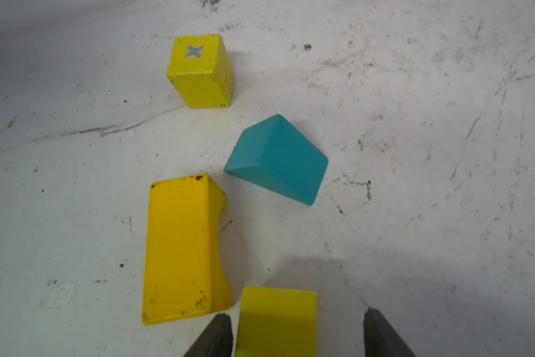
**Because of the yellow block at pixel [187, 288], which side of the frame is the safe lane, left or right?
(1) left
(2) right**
(2)

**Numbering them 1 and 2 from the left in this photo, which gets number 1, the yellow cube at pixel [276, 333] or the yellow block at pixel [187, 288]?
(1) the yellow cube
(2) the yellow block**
(2)

